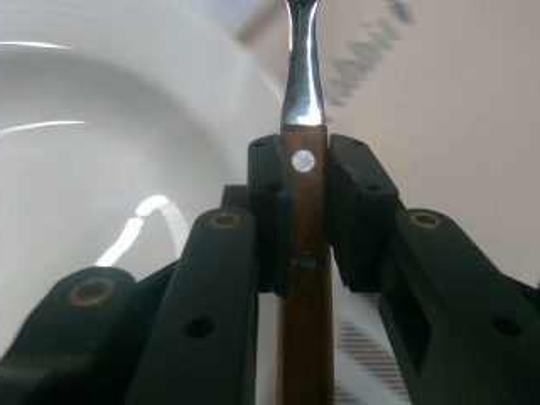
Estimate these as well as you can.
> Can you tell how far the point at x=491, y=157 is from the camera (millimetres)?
172 mm
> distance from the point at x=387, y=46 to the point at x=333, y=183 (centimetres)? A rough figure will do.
12 cm
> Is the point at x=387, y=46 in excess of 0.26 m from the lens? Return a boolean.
false
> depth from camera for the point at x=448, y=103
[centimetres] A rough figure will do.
18 cm
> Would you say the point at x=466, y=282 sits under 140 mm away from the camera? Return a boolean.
true
